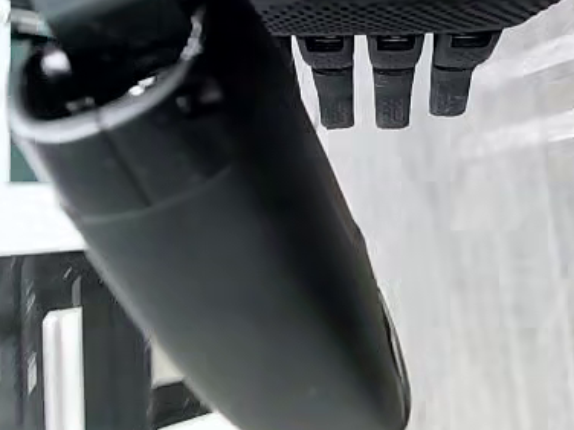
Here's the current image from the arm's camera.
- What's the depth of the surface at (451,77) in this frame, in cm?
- 14.0 centimetres
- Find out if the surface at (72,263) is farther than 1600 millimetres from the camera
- no
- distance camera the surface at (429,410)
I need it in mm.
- 923 millimetres
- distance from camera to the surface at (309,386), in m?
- 0.073 metres
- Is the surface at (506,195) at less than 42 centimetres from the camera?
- no
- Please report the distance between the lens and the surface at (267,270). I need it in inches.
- 2.5 inches
